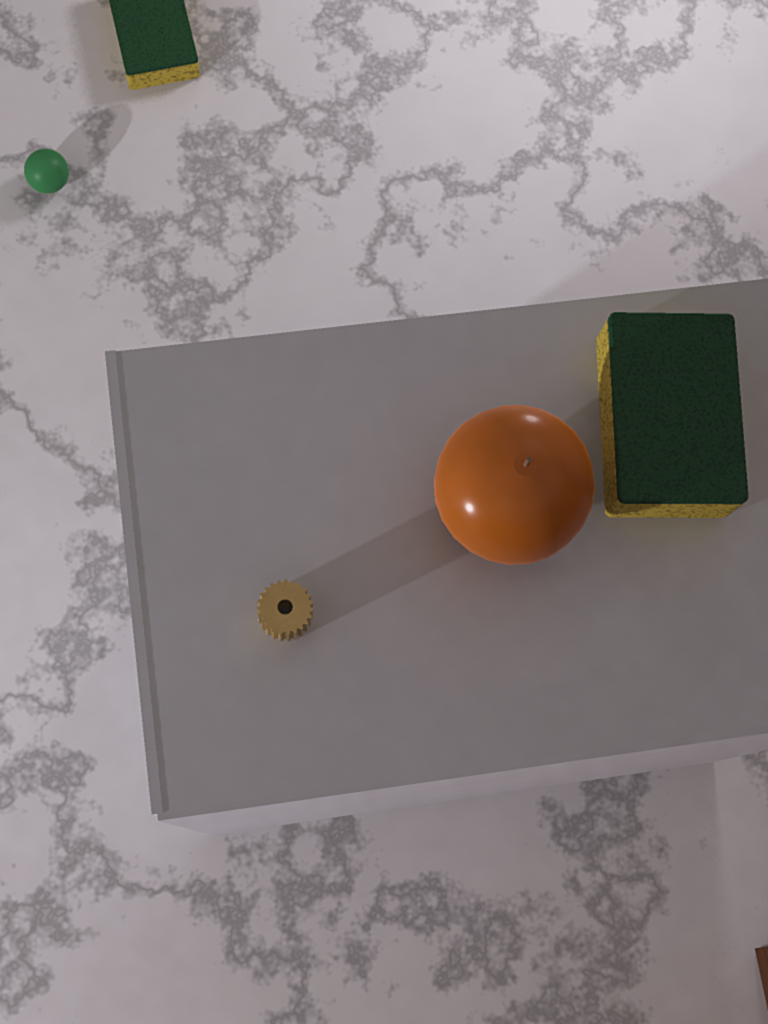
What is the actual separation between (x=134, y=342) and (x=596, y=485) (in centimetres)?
60.3

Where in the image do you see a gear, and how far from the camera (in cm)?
[285,599], 70.2 cm

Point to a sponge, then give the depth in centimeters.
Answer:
(671, 415), 72.4 centimeters

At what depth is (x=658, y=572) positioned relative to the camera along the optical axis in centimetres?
74.1

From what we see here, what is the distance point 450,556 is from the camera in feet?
2.414

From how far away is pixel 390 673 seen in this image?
28.29 inches

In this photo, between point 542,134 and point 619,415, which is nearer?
point 619,415

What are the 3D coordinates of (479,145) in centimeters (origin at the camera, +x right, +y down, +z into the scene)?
(9.0, -34.7, 129.8)

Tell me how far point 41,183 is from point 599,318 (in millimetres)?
652

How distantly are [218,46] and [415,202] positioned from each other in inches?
9.62

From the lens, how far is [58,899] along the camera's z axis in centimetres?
110.9

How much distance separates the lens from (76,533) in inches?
46.60

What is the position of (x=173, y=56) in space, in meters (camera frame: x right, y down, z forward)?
(-0.194, -0.420, 1.266)

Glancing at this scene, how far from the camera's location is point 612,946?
3.696 feet

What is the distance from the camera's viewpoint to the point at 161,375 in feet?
2.463

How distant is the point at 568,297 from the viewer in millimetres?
1265

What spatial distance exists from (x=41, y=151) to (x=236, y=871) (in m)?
0.653

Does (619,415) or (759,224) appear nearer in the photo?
(619,415)

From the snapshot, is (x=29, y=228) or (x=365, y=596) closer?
(x=365, y=596)
